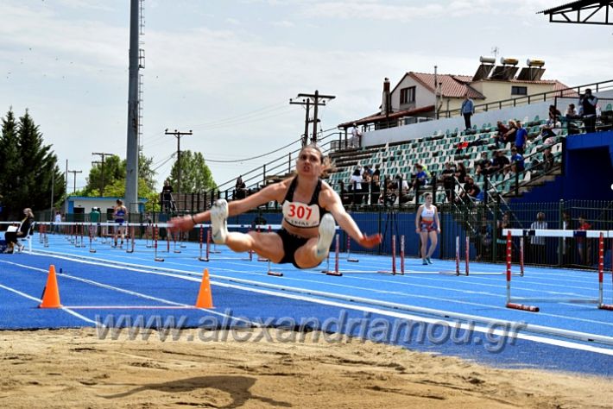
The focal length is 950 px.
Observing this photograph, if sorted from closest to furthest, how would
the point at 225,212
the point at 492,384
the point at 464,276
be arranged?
the point at 225,212, the point at 492,384, the point at 464,276

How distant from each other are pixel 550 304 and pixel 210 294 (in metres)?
5.51

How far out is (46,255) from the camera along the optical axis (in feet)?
98.8

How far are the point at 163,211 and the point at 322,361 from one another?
4151 centimetres

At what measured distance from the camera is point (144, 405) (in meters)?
6.82

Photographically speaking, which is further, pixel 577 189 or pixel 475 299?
pixel 577 189

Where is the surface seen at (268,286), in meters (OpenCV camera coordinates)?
(-0.70, 1.53, 17.88)

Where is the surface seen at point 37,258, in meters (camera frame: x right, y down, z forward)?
(-8.01, 1.61, 28.39)

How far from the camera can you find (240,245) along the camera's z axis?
7227 mm

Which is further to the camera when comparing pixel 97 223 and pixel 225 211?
pixel 97 223

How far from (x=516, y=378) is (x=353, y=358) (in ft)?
5.73

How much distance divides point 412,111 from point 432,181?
4054 cm

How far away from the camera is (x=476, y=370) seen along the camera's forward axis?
8789 mm

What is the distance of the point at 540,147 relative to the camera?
98.1 ft

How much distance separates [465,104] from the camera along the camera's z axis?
37781 millimetres

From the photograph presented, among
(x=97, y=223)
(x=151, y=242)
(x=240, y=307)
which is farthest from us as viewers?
(x=151, y=242)

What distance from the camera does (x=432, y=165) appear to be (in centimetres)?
3753

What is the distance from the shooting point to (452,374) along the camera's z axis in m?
8.52

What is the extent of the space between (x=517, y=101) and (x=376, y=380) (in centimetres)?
5759

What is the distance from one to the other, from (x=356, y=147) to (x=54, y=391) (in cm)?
4330

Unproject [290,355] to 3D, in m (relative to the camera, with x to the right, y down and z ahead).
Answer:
(-0.16, 1.52, 9.53)

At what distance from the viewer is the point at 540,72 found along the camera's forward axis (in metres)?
71.8
